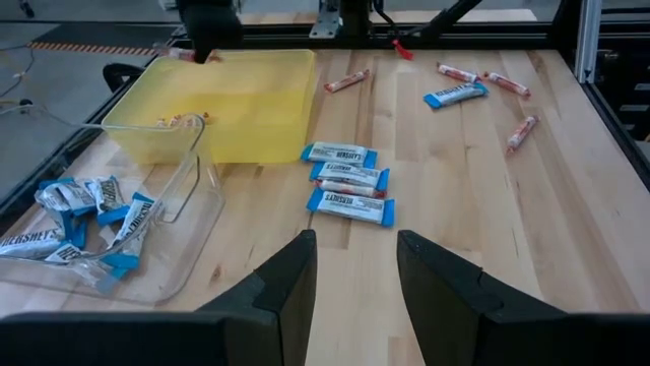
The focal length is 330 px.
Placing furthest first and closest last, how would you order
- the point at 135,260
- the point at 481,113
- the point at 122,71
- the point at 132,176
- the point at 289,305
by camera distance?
the point at 122,71 → the point at 481,113 → the point at 132,176 → the point at 135,260 → the point at 289,305

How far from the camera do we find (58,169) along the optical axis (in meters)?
0.44

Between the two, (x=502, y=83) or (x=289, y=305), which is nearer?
(x=289, y=305)

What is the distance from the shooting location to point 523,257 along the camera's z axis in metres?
0.32

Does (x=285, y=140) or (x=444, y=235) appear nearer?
(x=444, y=235)

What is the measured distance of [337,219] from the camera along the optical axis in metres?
0.36

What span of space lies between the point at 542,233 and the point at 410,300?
30.8 centimetres

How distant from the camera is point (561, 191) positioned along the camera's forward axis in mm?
364

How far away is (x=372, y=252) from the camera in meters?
0.33

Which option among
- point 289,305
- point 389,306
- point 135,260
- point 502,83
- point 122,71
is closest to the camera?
point 289,305

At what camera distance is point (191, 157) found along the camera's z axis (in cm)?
30.1

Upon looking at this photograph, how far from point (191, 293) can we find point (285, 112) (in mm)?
293

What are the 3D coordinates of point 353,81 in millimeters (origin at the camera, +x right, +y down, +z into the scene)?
(43, -171, 540)

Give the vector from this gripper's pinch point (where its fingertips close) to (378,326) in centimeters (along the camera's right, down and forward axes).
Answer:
(3.3, 10.2, 17.4)

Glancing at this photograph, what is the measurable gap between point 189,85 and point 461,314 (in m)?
0.58

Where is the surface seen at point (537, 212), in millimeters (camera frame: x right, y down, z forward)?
(223, 29, 347)

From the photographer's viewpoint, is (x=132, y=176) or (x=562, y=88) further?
(x=562, y=88)

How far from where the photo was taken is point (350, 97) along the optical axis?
518 mm

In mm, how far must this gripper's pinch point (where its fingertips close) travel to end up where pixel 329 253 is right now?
230

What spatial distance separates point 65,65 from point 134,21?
81.8cm

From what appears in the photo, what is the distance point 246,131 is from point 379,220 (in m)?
0.19

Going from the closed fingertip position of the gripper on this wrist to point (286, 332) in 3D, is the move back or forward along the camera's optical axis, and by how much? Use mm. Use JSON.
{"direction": "back", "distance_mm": 44}

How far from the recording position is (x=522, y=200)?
1.180 feet

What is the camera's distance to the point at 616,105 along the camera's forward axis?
610 millimetres

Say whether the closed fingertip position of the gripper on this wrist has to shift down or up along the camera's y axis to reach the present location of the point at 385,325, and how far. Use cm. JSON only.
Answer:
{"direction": "down", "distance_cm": 10.2}

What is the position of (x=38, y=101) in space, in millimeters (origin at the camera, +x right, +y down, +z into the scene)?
(-2020, -591, 2267)

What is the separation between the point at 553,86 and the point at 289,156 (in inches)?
16.28
